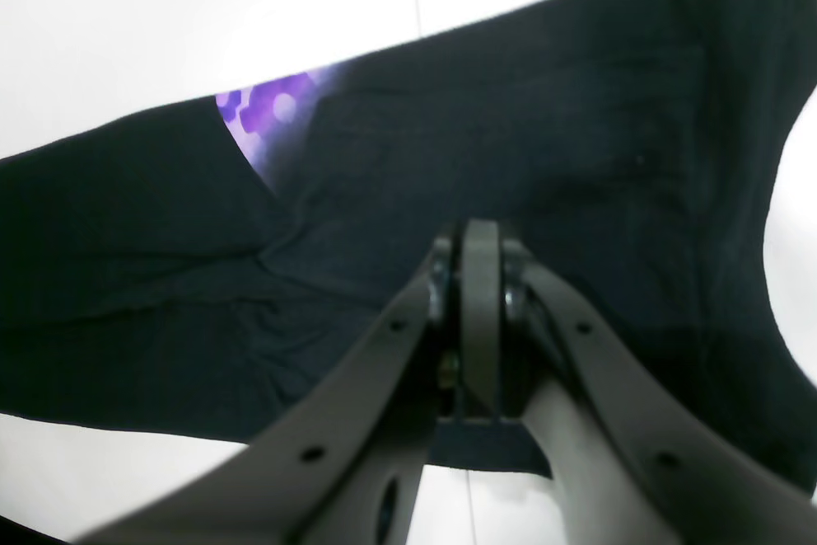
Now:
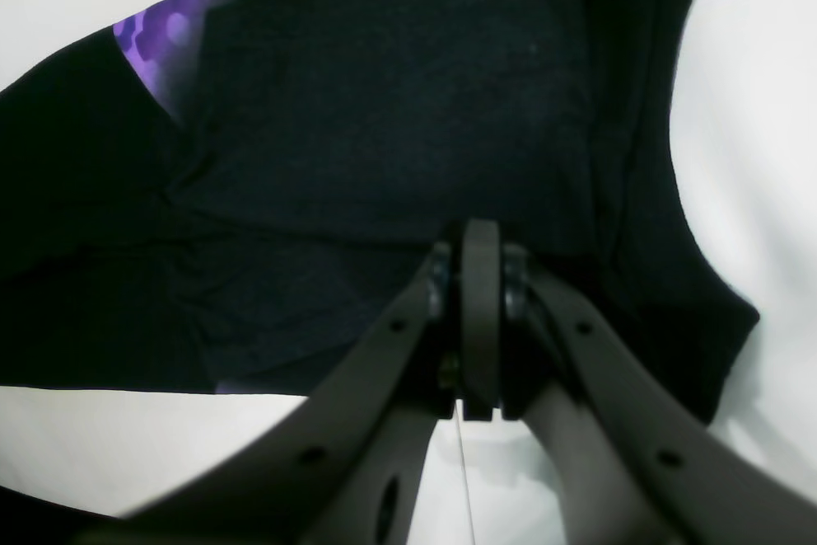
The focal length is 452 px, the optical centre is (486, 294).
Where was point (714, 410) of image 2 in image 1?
hidden
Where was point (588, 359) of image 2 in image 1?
on the gripper
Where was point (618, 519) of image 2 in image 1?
on the gripper
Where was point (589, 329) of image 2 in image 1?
on the gripper
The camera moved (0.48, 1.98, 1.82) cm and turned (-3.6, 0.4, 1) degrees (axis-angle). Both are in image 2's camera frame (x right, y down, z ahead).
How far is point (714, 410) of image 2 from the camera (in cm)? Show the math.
In image 1: hidden, so can't triangulate
Depth by eye ~ 17.5 cm
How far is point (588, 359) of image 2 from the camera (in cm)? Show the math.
In image 1: it moves with the camera, so can't triangulate
Depth by eye ~ 7.6 cm
